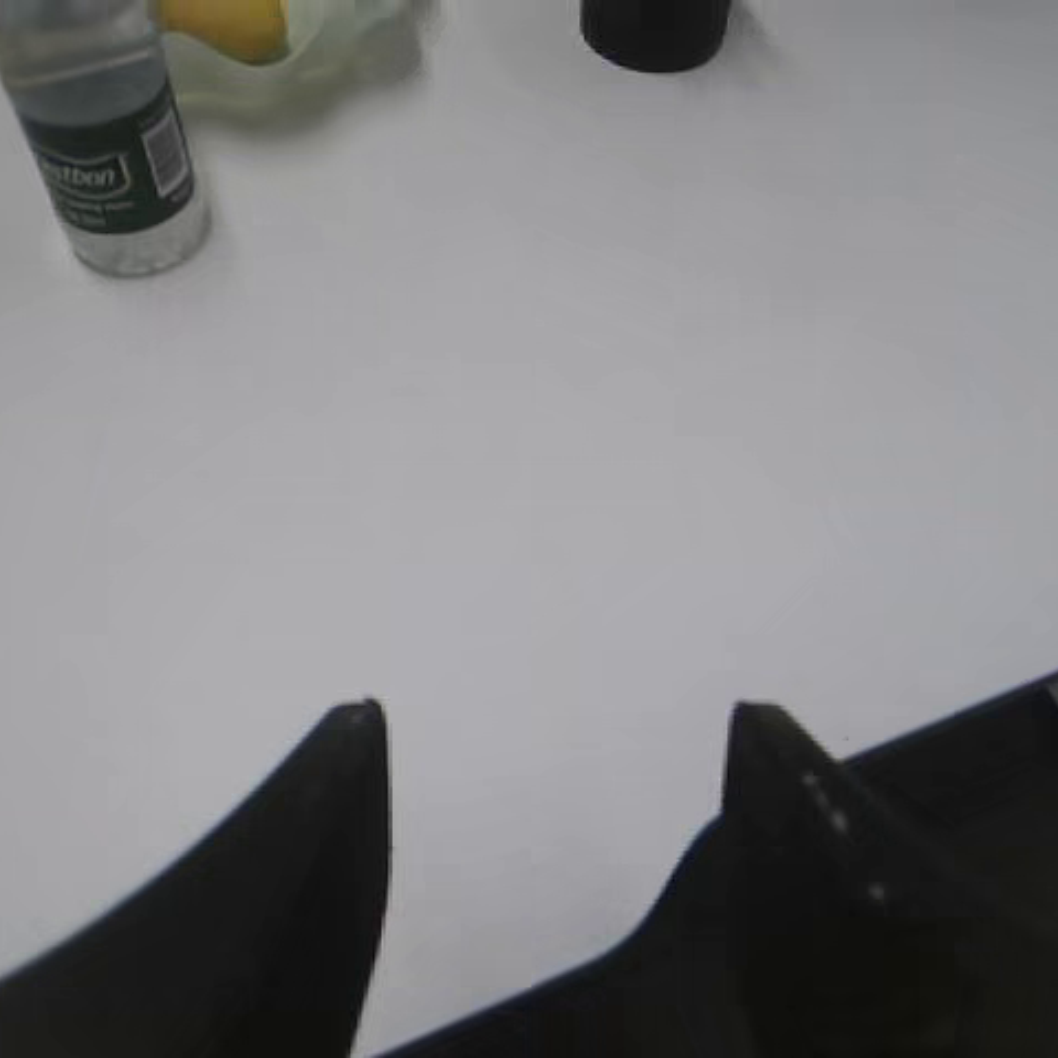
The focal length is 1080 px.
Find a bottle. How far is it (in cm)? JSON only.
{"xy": [82, 71], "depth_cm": 38.8}
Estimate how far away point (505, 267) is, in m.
0.48
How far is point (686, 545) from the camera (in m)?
0.40
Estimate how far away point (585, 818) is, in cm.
34.3
